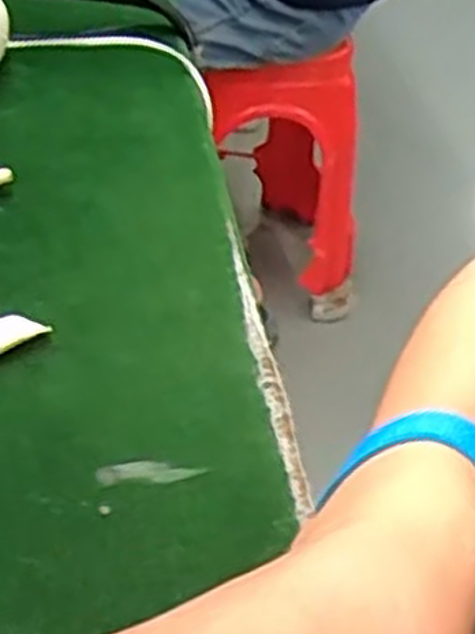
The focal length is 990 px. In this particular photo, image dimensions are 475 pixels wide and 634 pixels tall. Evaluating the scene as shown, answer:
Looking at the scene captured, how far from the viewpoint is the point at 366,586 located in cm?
19.7

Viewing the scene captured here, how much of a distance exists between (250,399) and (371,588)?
0.220 m

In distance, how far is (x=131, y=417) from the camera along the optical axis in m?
0.398

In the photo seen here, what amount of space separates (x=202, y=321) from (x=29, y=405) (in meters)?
0.094

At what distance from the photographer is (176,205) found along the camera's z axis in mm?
522

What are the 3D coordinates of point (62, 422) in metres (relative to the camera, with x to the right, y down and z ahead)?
(-0.070, 0.042, 0.393)

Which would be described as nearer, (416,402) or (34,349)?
(416,402)

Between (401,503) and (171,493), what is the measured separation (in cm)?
14.9

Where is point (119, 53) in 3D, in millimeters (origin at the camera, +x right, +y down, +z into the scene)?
(-77, -168, 651)

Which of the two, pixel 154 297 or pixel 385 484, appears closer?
pixel 385 484

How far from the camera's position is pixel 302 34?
54.79 inches

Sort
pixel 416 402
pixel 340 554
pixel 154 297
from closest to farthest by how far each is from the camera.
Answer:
pixel 340 554, pixel 416 402, pixel 154 297

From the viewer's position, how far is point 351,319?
1693 mm

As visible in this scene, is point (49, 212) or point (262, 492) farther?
point (49, 212)

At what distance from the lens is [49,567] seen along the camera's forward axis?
0.337 metres

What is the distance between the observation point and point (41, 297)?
0.452 m

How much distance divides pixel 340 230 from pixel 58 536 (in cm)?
124.7

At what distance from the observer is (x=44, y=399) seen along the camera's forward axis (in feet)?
1.326

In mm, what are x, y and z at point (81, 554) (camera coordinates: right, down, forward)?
(-55, 84, 344)

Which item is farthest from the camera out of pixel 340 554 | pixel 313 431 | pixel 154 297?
pixel 313 431

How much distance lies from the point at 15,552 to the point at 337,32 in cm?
120.4

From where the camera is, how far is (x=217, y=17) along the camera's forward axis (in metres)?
1.311
